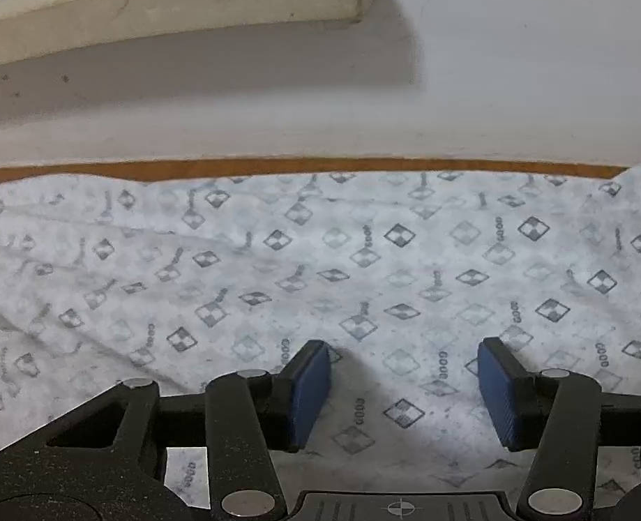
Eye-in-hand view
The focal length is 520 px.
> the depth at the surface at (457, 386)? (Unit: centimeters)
15.5 centimeters
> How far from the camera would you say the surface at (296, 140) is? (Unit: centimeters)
28.4 centimeters
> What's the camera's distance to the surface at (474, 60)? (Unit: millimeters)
236 millimeters
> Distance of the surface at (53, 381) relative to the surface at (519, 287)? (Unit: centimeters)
17.8 centimeters
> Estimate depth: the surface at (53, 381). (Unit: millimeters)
174 millimeters
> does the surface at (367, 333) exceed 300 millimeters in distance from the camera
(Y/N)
N
